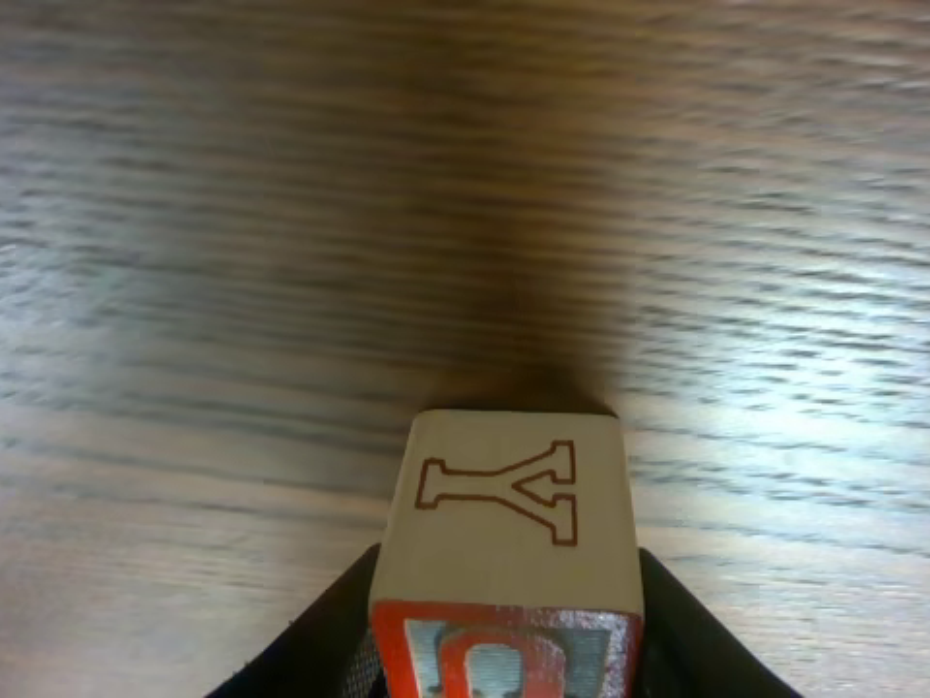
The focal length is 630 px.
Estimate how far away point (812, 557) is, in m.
0.106
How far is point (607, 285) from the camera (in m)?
0.077
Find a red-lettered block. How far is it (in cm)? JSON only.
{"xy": [504, 598], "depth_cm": 6.8}
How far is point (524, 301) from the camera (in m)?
0.079
